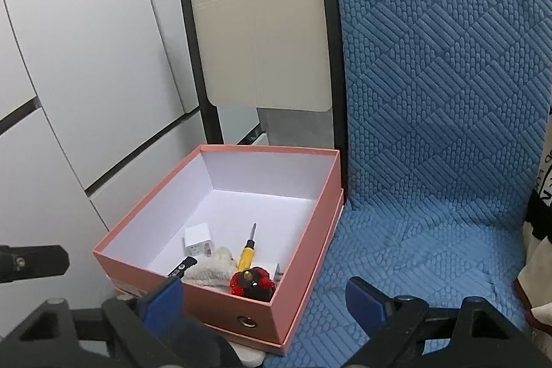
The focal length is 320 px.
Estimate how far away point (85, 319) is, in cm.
7.8
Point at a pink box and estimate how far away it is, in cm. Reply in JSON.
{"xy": [216, 298], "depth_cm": 35.1}
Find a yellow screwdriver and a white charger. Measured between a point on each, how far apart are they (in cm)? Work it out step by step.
Yellow screwdriver: at (247, 251), depth ≈ 52.8 cm
White charger: at (198, 243), depth ≈ 55.4 cm
Offset across the image ≈ 9.0 cm
Depth offset = 55.4 − 52.8 = 2.6 cm
Distance = √(offset across the image² + depth offset²) = √(9.0² + 2.6²) = 9.4 cm
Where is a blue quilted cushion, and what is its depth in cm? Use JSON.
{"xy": [431, 133], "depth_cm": 46.1}
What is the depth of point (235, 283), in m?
0.395
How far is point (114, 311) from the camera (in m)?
0.081
